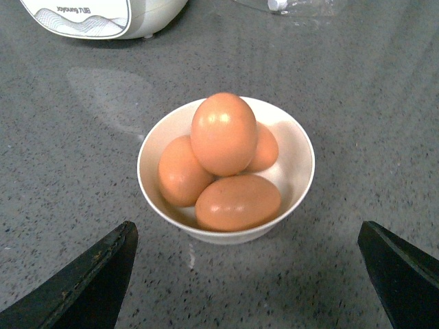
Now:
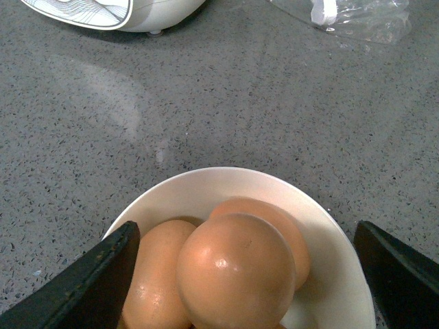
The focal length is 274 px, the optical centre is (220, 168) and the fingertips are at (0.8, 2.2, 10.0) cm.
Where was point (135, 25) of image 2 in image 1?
[134, 31]
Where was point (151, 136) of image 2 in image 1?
[159, 104]
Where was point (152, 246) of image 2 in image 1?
[171, 154]
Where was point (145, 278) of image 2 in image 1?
[171, 169]
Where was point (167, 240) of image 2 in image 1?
[180, 147]
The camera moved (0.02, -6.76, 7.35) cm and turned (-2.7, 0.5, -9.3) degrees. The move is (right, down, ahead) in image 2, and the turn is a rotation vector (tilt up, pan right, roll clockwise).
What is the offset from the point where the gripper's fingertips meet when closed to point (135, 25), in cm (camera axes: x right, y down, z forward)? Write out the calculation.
Match in image 1: (134, 31)
Lens distortion: small
Without the rotation = (134, 31) rotated by (2.7, -0.5, 9.3) degrees = (154, 1)
Shift in y = 1 - 25 = -24 px
Pixels from centre = 1 - 168 = -167 px
Depth = (focal length * move down - pixels from centre * move ahead) / shift = (274 * (-6.76) - (-167) * 7.35) / (-24) = (-1852.24 - (-1227.45)) / (-24) = -624.79 / (-24) = 26.0 cm
Right of the camera ≈ -8.2 cm
Down from the camera ≈ -13.7 cm
From the fingertips = (right, down, depth) - fingertips = (-8.2, -13.7, 26.0) - (0.8, 2.2, 10.0) = (-9.0, -15.9, 16.0) cm
Between the fingers? no
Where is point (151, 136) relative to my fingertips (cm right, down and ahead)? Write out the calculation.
Match in image 1: (159, 104)
Lens distortion: small
Without the rotation = (159, 104) rotated by (2.7, -0.5, 9.3) degrees = (168, 81)
Shift in y = 81 - 136 = -55 px
Pixels from centre = 81 - 168 = -87 px
Depth = (focal length * move down - pixels from centre * move ahead) / shift = (274 * (-6.76) - (-87) * 7.35) / (-55) = (-1852.24 - (-639.45)) / (-55) = -1212.79 / (-55) = 22.1 cm
Right of the camera = (x - centre x) * depth / focal length = (151 - 220) * 22.1 / 274 = -5.6 cm
Down from the camera = (y - centre y) * depth / focal length = (136 - 168) * 22.1 / 274 = -2.6 cm
From the fingertips = (right, down, depth) - fingertips = (-5.6, -2.6, 22.1) - (0.8, 2.2, 10.0) = (-6.4, -4.8, 12.1) cm
Between the fingers? no
